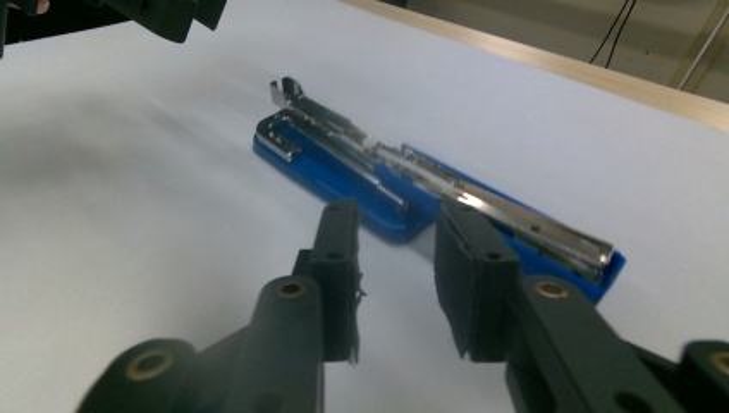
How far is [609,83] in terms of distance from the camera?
0.37 meters

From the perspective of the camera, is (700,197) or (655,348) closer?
(655,348)

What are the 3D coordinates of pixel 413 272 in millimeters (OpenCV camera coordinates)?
(24, 32, 180)

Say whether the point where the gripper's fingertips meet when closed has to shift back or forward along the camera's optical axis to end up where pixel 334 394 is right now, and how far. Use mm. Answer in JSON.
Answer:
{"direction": "forward", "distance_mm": 28}

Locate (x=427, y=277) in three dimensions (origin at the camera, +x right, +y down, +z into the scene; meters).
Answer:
(0.030, 0.034, 0.178)

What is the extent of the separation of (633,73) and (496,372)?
141.0 centimetres

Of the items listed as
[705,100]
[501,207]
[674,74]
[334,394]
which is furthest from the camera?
[674,74]

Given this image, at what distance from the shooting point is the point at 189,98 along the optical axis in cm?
30.6

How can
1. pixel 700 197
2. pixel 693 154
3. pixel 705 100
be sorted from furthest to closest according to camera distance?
pixel 705 100, pixel 693 154, pixel 700 197

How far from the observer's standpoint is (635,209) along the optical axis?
0.691 ft

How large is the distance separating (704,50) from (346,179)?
137.4cm

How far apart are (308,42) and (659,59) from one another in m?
1.25

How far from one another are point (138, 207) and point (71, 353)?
0.09m

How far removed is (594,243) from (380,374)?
9.6cm

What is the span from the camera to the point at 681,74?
1.13 metres

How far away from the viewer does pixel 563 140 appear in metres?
0.26

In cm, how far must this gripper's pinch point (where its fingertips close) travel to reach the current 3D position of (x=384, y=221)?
7.7

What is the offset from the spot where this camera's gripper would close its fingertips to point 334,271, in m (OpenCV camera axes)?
(-0.014, 0.005, -0.043)

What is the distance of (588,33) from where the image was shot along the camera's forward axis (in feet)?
3.87

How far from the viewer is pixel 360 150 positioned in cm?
20.1

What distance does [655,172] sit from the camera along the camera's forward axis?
234mm

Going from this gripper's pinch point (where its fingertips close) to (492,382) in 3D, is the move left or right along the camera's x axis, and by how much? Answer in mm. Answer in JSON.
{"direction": "right", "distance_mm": 41}

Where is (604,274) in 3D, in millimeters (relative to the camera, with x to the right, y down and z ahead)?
(89, 25, 138)

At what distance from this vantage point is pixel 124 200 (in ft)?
0.71

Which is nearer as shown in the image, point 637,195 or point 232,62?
point 637,195

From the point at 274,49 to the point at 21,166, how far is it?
0.23 meters

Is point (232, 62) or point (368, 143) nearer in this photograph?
point (368, 143)
